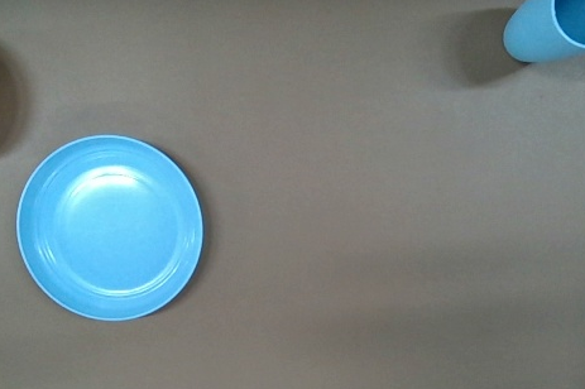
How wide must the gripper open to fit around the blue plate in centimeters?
Looks like 19.8 cm.

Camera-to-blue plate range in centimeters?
53.6 cm from the camera.

